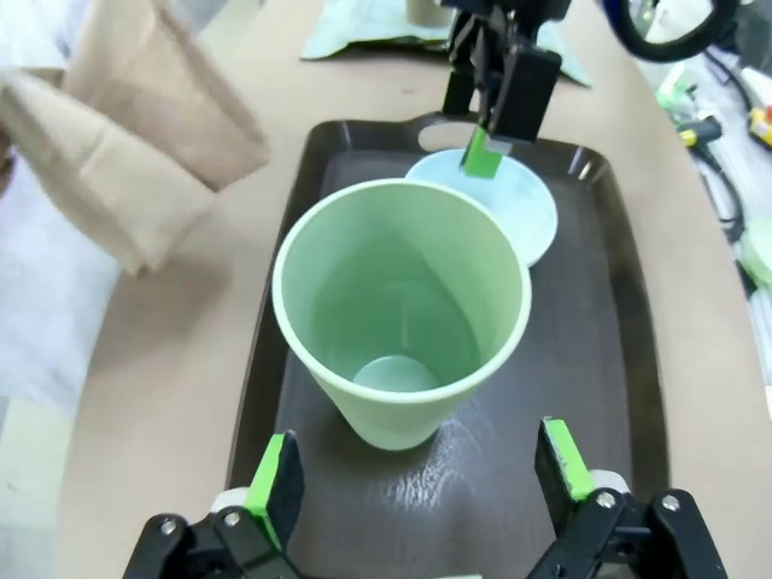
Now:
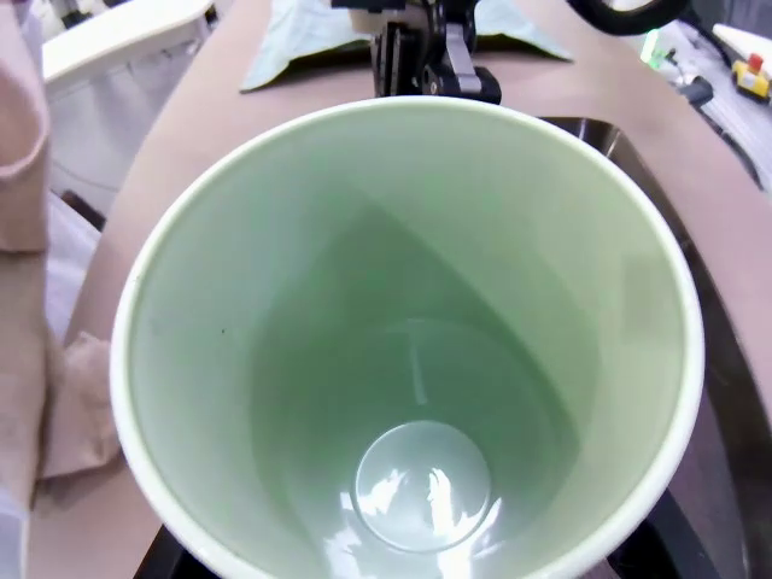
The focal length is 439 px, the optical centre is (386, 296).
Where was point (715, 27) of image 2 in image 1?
[745, 70]
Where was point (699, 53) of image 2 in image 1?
[722, 91]
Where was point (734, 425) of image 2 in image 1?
[640, 406]
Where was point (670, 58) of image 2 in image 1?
[689, 93]
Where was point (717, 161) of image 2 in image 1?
[691, 201]
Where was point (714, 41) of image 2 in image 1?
[739, 84]
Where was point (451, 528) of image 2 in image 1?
hidden
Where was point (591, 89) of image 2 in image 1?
[600, 118]
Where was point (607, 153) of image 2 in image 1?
[594, 179]
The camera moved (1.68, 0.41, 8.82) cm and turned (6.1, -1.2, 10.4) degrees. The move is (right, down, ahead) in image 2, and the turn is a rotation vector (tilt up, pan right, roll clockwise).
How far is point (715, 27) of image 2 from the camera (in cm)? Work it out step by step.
In image 1: (745, 70)
Lens distortion: too large to triangulate
Estimated depth ≈ 73.1 cm
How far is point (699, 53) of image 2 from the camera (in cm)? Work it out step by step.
In image 1: (722, 91)
Lens distortion: too large to triangulate
Estimated depth ≈ 76.1 cm
